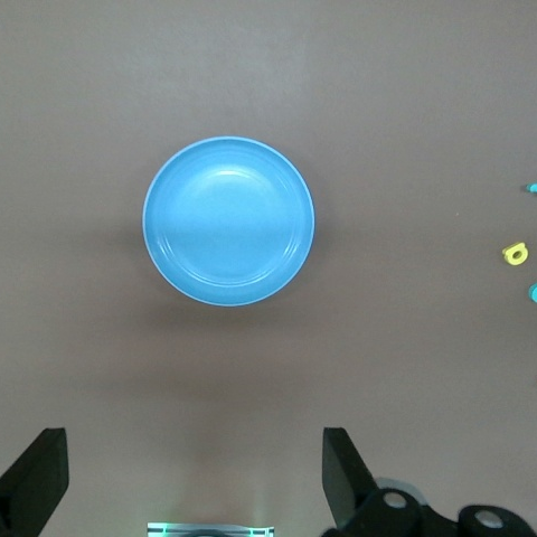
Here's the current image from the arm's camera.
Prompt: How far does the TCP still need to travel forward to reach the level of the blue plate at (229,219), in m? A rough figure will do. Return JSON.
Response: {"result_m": 0.36}

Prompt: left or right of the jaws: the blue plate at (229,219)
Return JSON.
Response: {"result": "right"}

